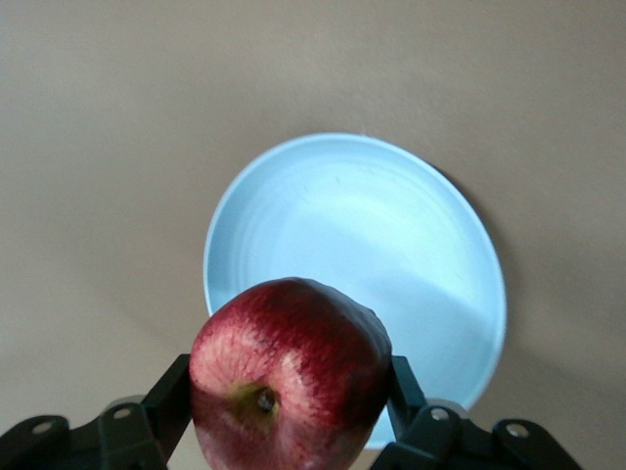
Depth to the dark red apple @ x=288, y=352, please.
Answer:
5 in, roughly.
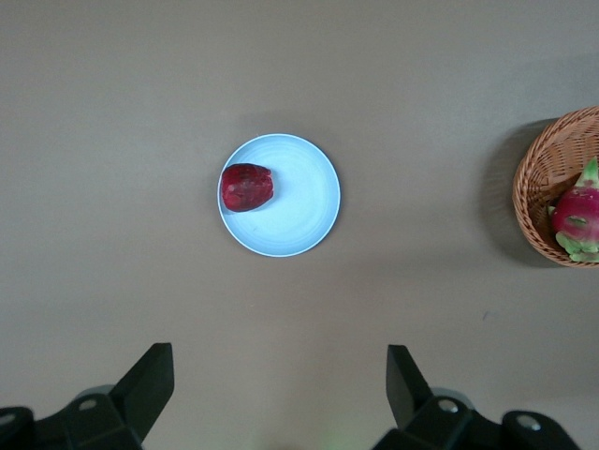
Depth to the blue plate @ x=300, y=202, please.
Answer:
24 in, roughly.
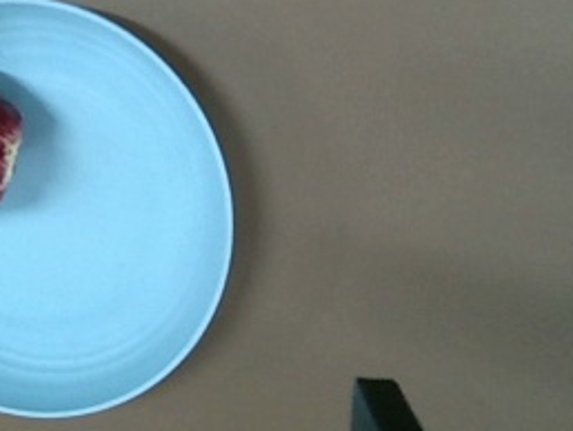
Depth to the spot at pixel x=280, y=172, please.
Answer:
16 in, roughly.
